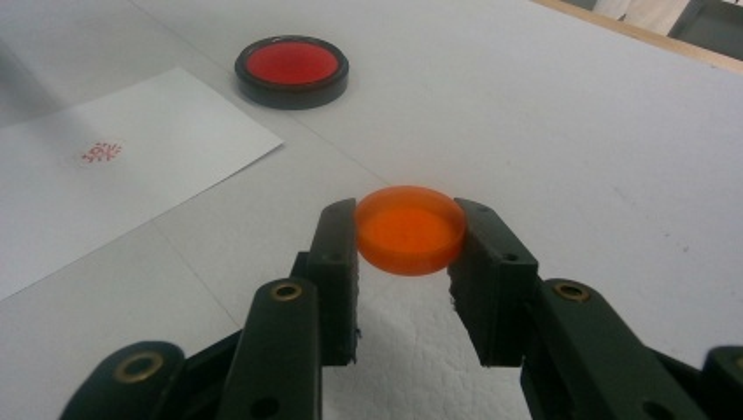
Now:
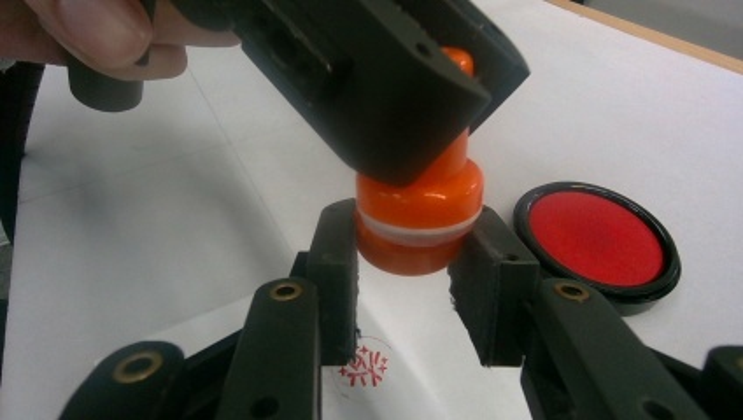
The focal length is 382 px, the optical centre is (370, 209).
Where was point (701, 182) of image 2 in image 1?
[403, 35]
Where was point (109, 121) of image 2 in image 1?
out of view
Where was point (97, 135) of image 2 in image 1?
out of view
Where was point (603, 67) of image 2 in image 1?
out of view
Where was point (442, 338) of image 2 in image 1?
[169, 132]
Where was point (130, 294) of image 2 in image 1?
out of view
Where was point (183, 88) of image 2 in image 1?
out of view
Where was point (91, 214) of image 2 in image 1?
out of view
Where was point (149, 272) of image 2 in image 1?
out of view
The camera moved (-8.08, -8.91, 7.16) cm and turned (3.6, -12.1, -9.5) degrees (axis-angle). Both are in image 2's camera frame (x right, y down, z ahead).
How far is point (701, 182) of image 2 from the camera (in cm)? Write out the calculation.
Same point in image 1: (403, 35)
Lens distortion: small
Corrected for the turn = (403, 35) rotated by (-3.6, 12.1, 9.5) degrees = (512, 70)
Parallax in x = 512 - 701 = -189 px
Pixels from centre = 512 - 370 = 142 px
Depth = (focal length * move right - pixels from centre * move ahead) / parallax = (382 * (-8.08) - 142 * 7.16) / (-189) = (-3086.56 - 1016.72) / (-189) = -4103.28 / (-189) = 21.7 cm
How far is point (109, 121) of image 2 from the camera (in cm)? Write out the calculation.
Same point in image 1: out of view, so can't triangulate
Estimated depth: about 23.6 cm
